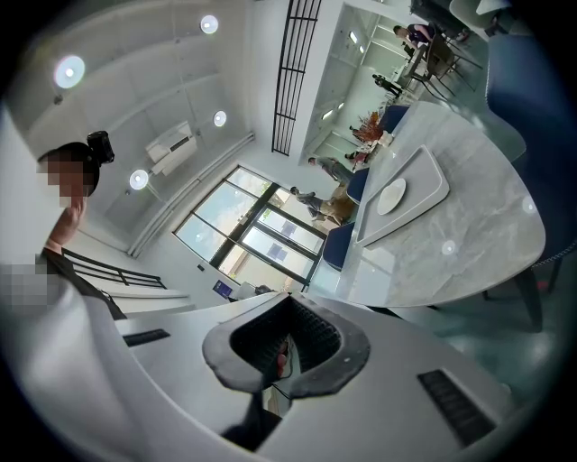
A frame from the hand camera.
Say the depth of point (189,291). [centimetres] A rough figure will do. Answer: 288
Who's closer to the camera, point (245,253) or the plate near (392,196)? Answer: plate near (392,196)
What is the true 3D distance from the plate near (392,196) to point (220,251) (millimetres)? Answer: 4035
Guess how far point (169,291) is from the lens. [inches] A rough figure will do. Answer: 88
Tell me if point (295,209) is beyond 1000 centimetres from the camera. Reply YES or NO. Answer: NO
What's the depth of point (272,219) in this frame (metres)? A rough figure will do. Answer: 4.26
